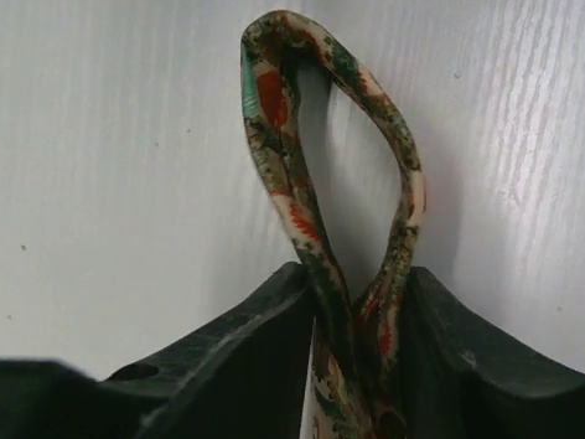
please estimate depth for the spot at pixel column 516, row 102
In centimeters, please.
14.2
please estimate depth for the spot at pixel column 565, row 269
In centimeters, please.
14.1
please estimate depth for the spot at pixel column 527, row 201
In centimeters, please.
14.3
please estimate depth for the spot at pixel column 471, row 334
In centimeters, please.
9.0
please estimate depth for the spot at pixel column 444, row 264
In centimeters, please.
15.0
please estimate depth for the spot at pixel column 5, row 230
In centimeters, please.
19.0
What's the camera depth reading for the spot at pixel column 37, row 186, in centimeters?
18.5
